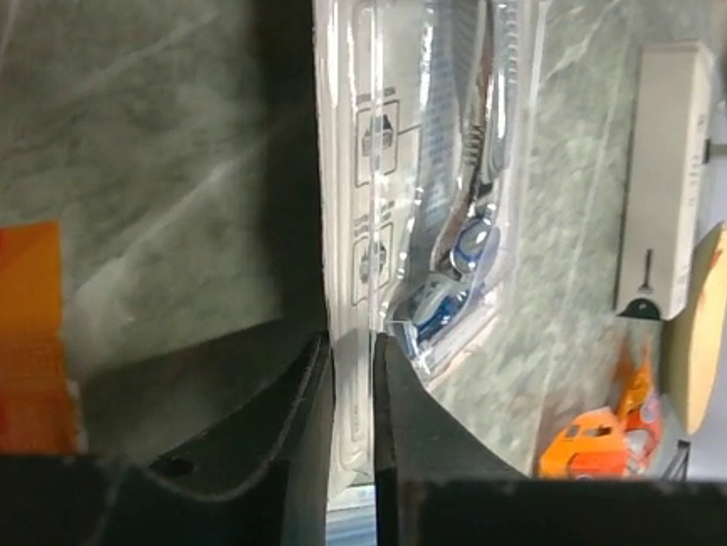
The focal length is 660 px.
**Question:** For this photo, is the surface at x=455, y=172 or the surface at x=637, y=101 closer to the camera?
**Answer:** surface at x=455, y=172

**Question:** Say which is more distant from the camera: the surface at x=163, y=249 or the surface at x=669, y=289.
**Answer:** surface at x=669, y=289

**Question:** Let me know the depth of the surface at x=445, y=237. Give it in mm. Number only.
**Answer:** 191

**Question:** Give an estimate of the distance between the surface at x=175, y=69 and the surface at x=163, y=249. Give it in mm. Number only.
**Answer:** 35

